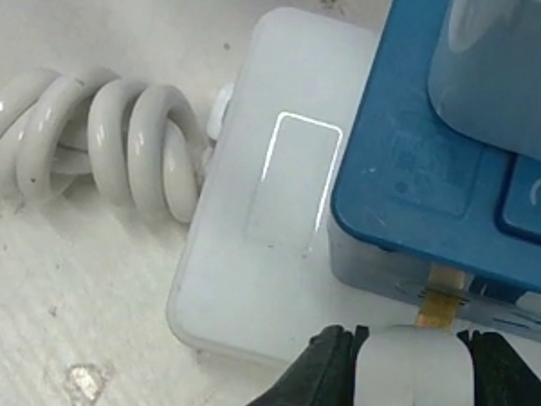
The distance from the camera to the surface at (33,224) comes out to 20.6 centimeters.
The depth of the surface at (217,253) is 16.9 centimeters.
In camera coordinates, the surface at (444,83) has a depth of 10.0 centimeters.
From where the picture was taken, the surface at (73,390) is about 19.7 centimeters away.
From the look of it, the surface at (45,38) is 21.5 centimeters from the camera.
